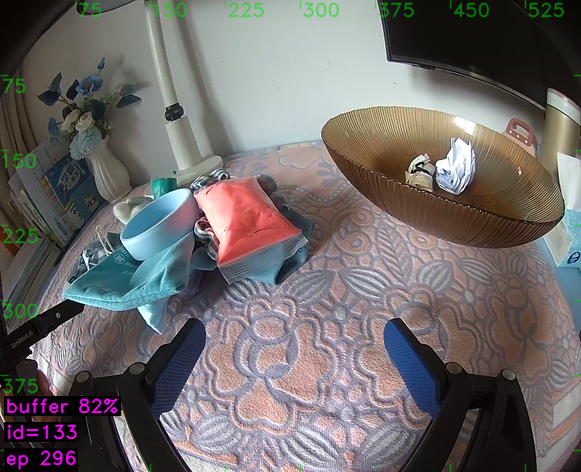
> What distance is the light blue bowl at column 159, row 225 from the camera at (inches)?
5.0 inches
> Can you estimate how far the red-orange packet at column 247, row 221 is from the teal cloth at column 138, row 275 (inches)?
3.1 inches
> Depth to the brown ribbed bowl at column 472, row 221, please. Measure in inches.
3.7 inches
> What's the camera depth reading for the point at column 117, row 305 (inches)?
3.4 inches
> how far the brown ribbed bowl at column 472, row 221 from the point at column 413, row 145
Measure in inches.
9.0 inches
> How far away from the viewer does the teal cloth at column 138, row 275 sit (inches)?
4.6 inches
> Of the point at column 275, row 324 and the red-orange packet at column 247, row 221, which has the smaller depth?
the red-orange packet at column 247, row 221
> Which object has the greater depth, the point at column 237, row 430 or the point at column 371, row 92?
the point at column 371, row 92
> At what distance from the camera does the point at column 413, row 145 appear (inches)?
10.2 inches
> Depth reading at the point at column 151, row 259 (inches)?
4.9 inches
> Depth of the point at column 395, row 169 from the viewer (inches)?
9.9 inches
